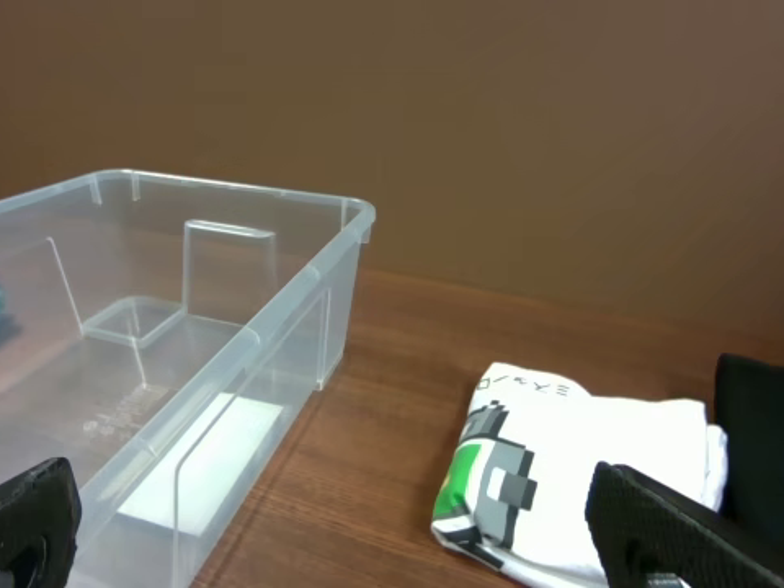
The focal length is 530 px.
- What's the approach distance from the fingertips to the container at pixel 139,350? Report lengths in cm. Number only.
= 32.8
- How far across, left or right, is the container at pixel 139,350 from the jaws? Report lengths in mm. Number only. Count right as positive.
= -184
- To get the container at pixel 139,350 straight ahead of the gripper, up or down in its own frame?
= down
